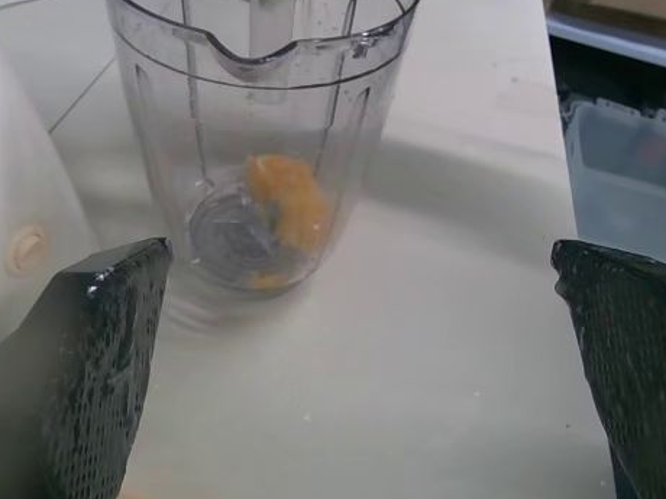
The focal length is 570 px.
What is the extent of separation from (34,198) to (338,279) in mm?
172

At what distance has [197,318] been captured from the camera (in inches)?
12.24

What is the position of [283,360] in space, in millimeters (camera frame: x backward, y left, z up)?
(-303, 26, -58)

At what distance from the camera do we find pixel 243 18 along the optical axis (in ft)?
0.93

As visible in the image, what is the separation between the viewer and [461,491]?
0.27 meters

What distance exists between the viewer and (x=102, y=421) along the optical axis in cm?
6.9

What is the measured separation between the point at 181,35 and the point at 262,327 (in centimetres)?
17.7

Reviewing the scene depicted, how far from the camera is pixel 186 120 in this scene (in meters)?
0.20

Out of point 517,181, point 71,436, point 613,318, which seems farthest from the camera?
point 517,181

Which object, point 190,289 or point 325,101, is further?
point 190,289

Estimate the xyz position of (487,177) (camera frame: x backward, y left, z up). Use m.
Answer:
(-0.421, -0.113, 0.053)

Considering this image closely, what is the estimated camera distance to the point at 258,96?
19.1 centimetres

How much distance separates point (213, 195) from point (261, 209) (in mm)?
22

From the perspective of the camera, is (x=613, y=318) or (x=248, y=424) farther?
(x=248, y=424)

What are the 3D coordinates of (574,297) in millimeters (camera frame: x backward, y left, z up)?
(-96, -40, -8)

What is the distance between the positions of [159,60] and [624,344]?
164 mm

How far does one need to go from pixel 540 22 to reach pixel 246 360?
0.52m

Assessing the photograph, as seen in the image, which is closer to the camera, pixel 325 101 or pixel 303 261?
pixel 325 101

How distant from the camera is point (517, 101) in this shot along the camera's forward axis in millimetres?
497

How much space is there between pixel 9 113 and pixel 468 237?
0.898 feet

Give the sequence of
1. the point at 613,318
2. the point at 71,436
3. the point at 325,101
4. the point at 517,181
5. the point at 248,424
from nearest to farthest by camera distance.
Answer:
1. the point at 71,436
2. the point at 613,318
3. the point at 325,101
4. the point at 248,424
5. the point at 517,181

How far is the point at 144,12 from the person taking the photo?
177 millimetres

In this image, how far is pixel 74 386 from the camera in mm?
61
